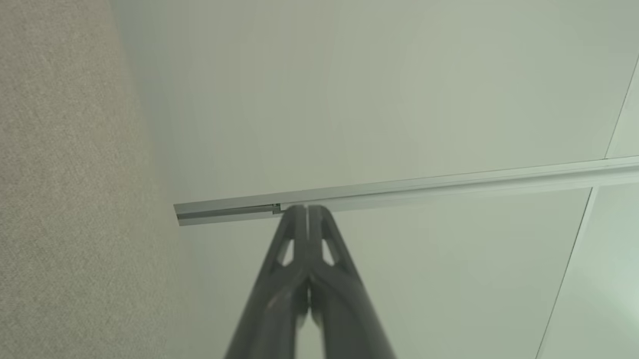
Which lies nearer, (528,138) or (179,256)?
(179,256)

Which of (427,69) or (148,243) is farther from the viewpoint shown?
(427,69)

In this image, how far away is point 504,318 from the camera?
114.5cm

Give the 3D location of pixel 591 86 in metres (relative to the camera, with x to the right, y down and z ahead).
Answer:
(0.602, -0.206, 0.816)

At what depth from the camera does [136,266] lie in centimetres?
33.2

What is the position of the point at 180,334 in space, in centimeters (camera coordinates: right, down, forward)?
(-16.0, 18.0, 42.1)

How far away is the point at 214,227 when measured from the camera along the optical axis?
0.880m

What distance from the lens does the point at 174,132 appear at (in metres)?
0.752

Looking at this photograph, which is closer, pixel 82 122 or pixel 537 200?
pixel 82 122

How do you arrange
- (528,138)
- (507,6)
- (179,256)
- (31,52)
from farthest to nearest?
(528,138) > (507,6) > (179,256) > (31,52)

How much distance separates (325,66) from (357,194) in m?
0.308

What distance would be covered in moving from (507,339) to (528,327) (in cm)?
7.5

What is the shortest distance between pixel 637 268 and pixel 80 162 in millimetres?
1456

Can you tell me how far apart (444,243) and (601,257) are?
0.509 metres

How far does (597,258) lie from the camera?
1069mm

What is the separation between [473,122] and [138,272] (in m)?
0.738

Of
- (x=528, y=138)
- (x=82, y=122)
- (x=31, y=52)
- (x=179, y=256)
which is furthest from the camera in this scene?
(x=528, y=138)

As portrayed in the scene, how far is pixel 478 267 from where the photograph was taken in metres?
1.035

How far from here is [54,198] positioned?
232mm

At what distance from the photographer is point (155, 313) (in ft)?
1.157

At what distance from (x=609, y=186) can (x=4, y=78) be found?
119.6 cm

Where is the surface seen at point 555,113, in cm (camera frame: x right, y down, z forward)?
(53.4, -14.9, 83.9)

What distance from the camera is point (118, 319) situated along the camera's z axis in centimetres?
28.6
